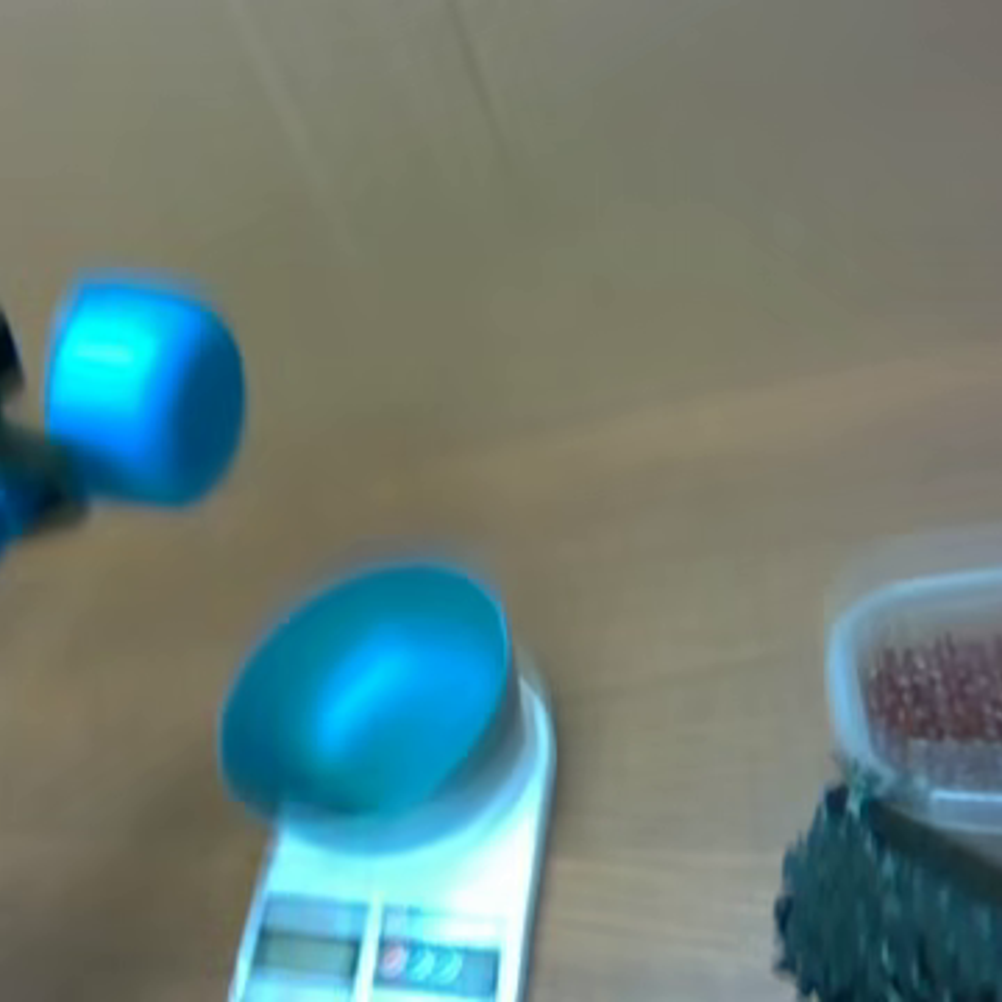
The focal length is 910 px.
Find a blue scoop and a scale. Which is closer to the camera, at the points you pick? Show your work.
Blue scoop: at (368, 694), depth ≈ 53.9 cm
Scale: at (393, 903), depth ≈ 45.6 cm
Comparison: 45.6 < 53.9
Answer: scale
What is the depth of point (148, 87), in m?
0.65
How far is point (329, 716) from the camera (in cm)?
53.3
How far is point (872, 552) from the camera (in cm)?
50.5
